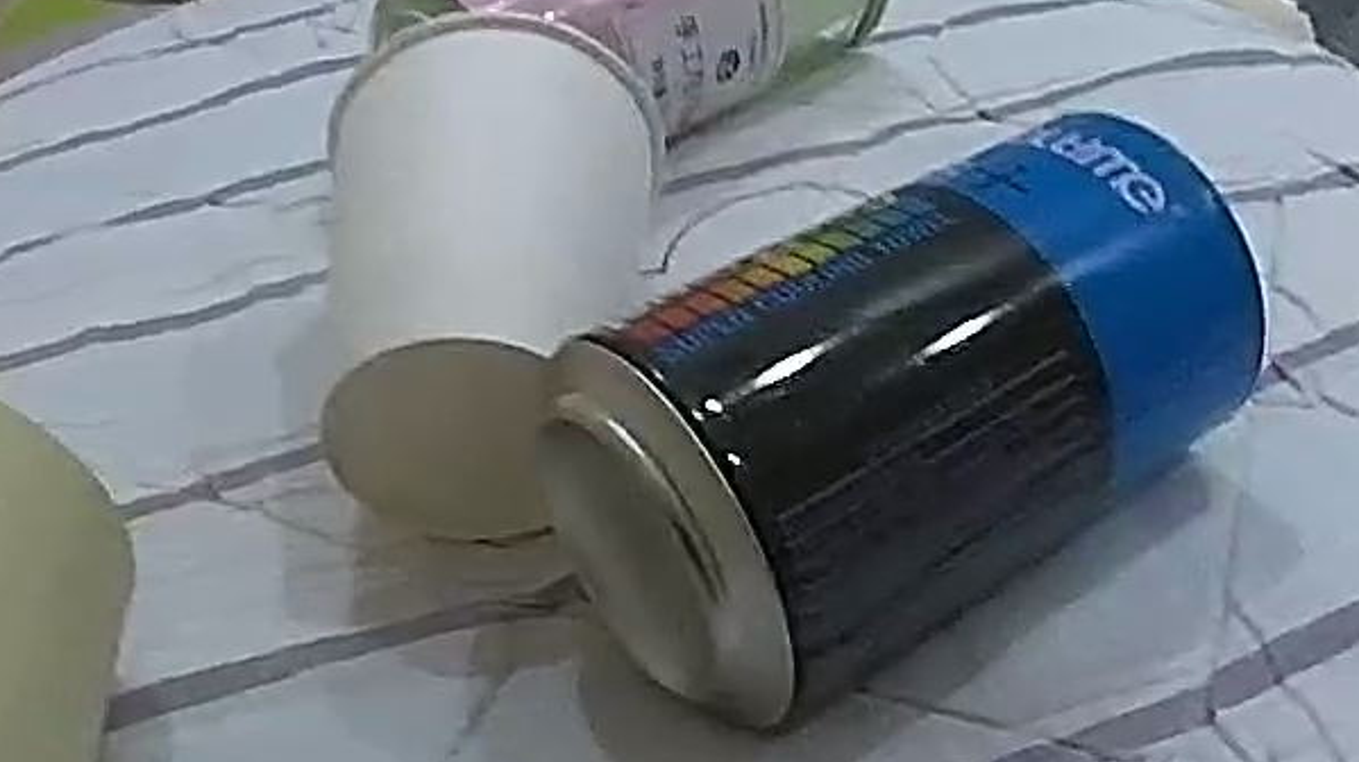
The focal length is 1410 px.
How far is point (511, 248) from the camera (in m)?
0.234
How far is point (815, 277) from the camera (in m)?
0.197
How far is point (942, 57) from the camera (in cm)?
38.9
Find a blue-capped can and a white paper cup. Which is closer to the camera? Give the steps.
Blue-capped can: at (797, 463), depth ≈ 18.4 cm
White paper cup: at (495, 155), depth ≈ 24.6 cm
Depths: 18.4 < 24.6
Closer: blue-capped can
